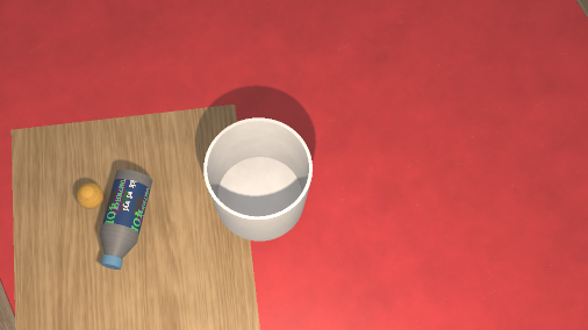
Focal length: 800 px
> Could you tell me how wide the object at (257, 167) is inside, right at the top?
13.7 cm
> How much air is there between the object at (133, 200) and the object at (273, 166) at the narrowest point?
9.1 cm
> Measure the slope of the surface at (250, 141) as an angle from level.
87°
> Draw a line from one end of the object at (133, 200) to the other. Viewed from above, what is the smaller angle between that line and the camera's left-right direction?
79°
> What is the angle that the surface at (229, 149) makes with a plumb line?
3°
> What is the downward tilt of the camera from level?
69°
